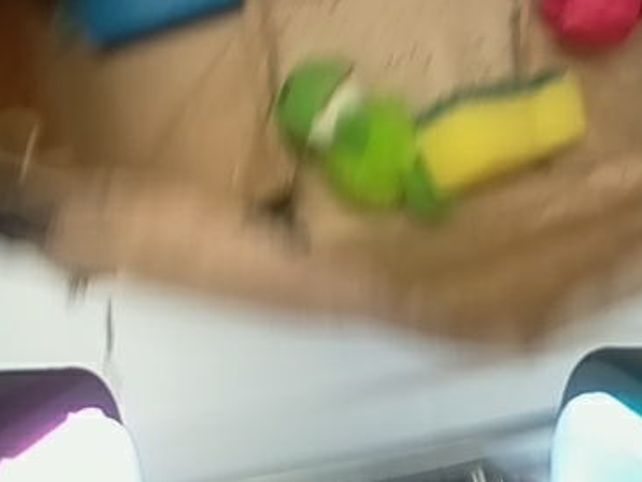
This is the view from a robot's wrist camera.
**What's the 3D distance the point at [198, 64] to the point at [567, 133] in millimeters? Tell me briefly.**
The distance is about 148mm.

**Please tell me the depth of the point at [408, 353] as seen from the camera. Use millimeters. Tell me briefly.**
251mm, roughly.

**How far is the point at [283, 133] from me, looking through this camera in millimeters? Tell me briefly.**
Its depth is about 226mm.

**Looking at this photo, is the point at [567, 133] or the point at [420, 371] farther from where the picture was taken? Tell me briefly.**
The point at [420, 371] is further.

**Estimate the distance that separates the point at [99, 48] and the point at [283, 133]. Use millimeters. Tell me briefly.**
Estimated: 84mm.

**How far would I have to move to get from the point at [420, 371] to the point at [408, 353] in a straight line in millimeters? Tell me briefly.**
~9mm

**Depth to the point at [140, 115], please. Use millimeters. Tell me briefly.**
It's about 236mm away.

